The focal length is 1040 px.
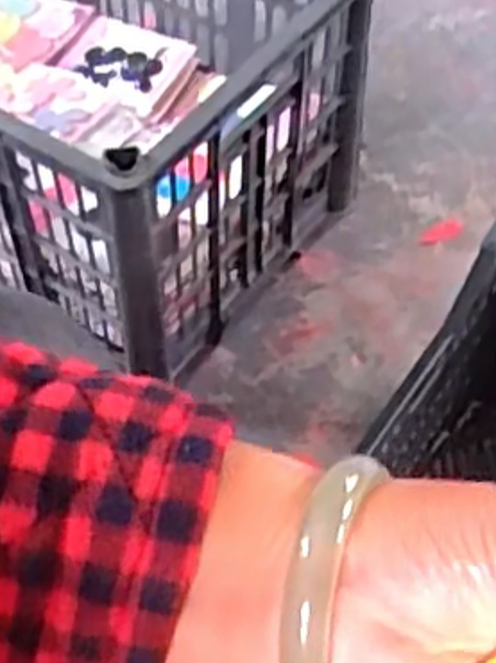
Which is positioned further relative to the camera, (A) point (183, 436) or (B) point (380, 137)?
(B) point (380, 137)

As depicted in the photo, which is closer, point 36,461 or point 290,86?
point 36,461

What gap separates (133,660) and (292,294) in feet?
2.503

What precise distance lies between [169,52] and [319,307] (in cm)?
29.0

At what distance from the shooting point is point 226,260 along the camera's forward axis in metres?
0.951

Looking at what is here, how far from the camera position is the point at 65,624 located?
272mm

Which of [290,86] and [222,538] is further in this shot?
[290,86]

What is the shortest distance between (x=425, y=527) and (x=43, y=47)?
3.074 feet

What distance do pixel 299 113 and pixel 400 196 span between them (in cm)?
23.1

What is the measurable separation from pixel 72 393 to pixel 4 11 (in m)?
0.958

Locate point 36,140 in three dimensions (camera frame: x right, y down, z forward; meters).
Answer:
(-0.148, -0.131, 0.751)

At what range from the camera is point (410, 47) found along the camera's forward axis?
4.173 feet

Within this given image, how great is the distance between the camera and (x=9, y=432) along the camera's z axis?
28.2 cm

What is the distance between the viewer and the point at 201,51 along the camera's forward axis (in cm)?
108.5

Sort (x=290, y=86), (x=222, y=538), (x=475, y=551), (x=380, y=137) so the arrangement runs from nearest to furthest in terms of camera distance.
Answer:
1. (x=475, y=551)
2. (x=222, y=538)
3. (x=290, y=86)
4. (x=380, y=137)

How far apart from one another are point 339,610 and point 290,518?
2.9cm

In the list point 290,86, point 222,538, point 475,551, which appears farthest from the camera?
point 290,86

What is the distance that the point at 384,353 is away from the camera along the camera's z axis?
3.135 feet

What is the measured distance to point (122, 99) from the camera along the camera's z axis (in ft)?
3.466

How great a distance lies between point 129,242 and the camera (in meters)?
0.779

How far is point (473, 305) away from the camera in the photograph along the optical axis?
2.425 feet

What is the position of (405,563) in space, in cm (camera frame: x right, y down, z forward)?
(4.0, 5.9, 26.3)

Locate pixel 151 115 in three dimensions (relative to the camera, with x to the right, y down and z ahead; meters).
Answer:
(-0.094, -0.204, 1.043)
